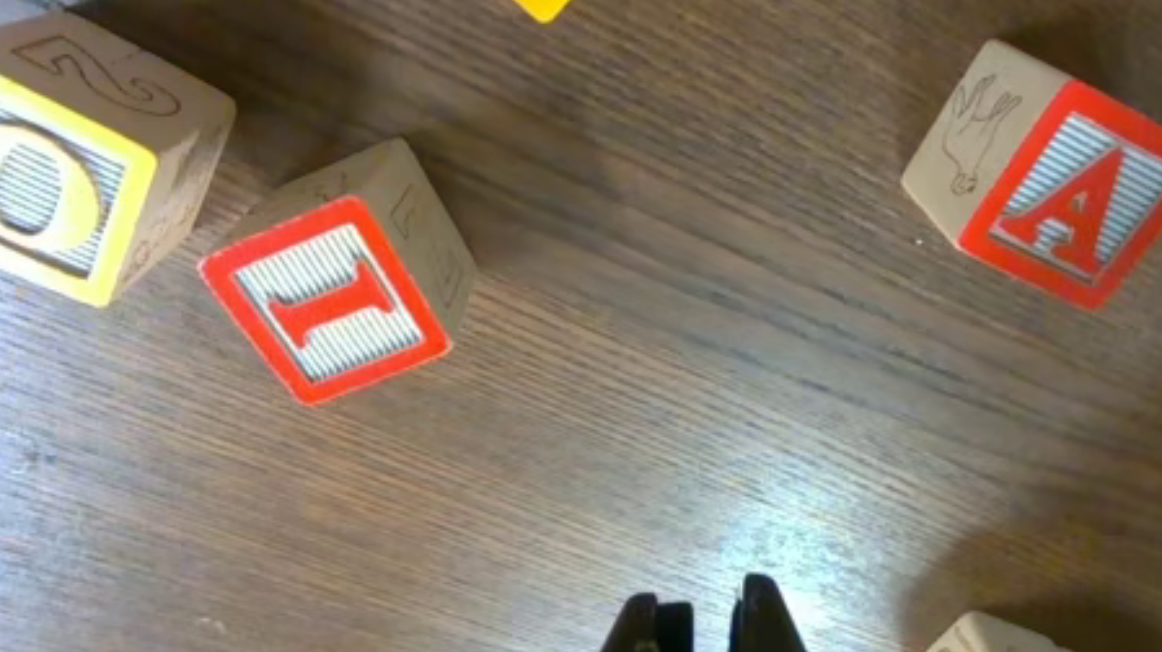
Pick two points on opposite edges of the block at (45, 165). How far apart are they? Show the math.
Physical size ≈ 4.1 cm
Edges: (2, 266), (104, 31)
Size in pixels = √((104 - 2)² + (266 - 31)²) = 256 px
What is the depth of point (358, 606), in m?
0.208
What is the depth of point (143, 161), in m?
0.120
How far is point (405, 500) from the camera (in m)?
0.192
